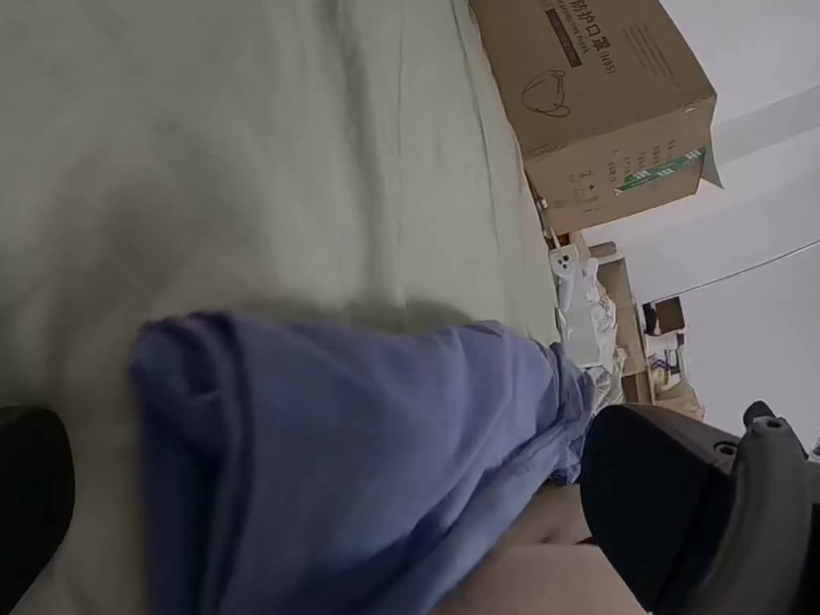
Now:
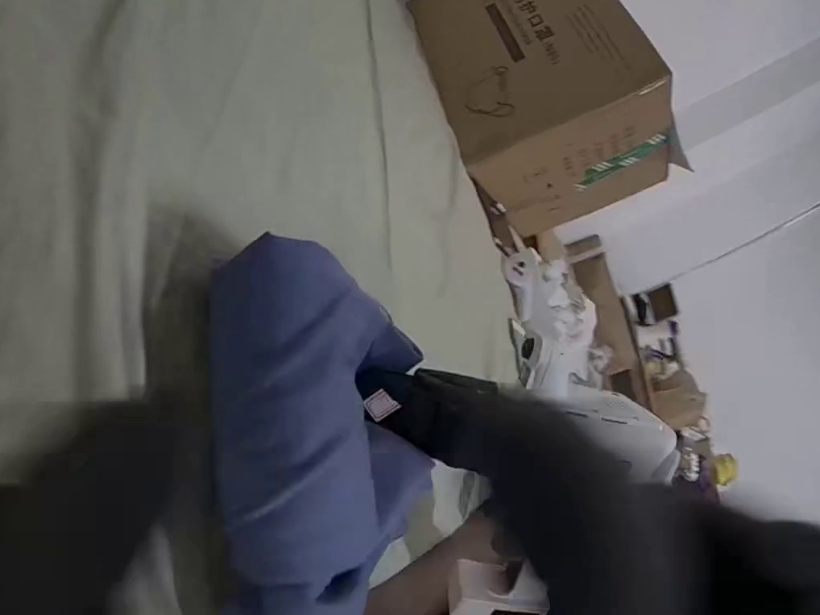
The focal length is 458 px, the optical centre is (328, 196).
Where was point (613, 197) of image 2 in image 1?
[645, 204]
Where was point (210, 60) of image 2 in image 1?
[377, 37]
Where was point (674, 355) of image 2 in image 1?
[677, 367]
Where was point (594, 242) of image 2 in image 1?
[612, 248]
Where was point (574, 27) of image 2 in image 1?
[630, 40]
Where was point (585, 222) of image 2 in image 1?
[615, 226]
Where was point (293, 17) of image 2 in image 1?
[412, 4]
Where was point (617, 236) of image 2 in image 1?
[639, 242]
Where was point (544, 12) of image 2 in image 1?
[602, 23]
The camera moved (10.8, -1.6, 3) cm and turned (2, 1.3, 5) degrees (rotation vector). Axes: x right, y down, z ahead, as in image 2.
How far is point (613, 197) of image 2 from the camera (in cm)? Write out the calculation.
Same point in image 1: (645, 204)
Lens distortion: too large to triangulate
Depth ≈ 116.6 cm
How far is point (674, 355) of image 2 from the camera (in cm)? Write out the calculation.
Same point in image 1: (677, 367)
Lens distortion: too large to triangulate
Depth ≈ 199.1 cm
